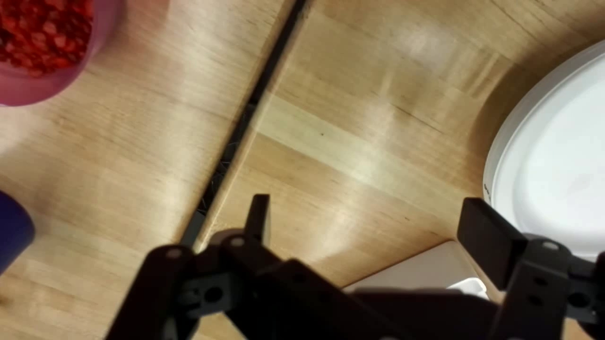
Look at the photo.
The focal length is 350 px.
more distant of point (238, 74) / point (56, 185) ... point (56, 185)
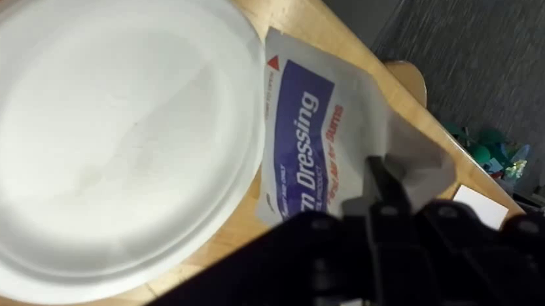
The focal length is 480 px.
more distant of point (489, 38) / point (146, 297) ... point (489, 38)
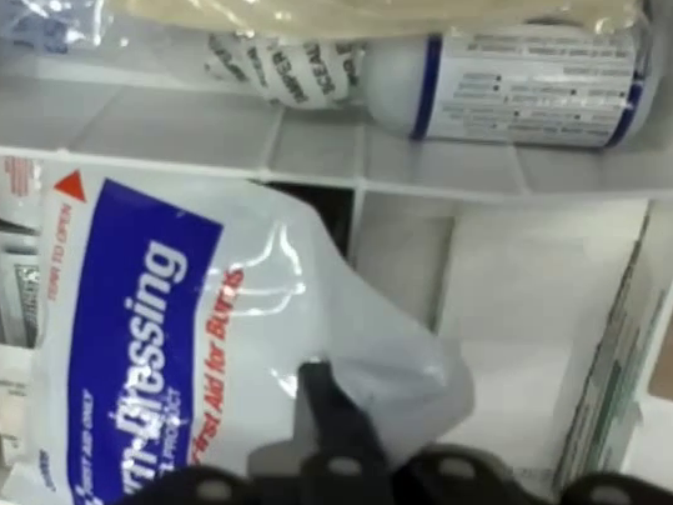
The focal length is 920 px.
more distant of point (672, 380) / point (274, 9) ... point (672, 380)
